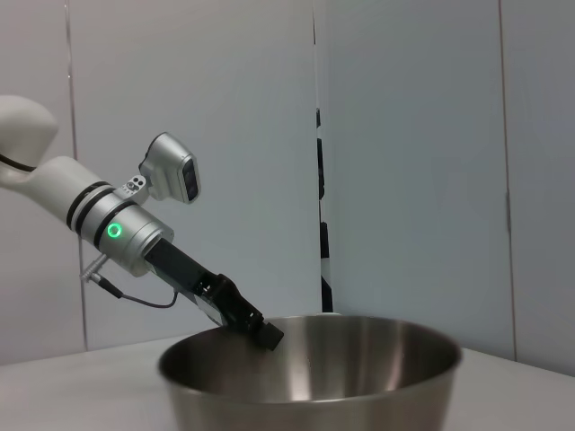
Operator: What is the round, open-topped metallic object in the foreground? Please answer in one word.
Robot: Bowl
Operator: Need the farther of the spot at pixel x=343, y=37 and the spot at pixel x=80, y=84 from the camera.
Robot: The spot at pixel x=343, y=37.
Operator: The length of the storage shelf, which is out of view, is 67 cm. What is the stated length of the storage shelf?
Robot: 67 cm
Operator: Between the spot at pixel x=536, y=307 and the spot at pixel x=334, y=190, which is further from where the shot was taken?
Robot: The spot at pixel x=334, y=190.
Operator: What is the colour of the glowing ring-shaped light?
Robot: Bright green
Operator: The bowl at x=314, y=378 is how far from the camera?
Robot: Around 0.498 m.
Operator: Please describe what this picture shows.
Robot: A robot arm with a camera mounted on it extends its black gripper into a metallic bowl on a white surface, with pale panels in the background.
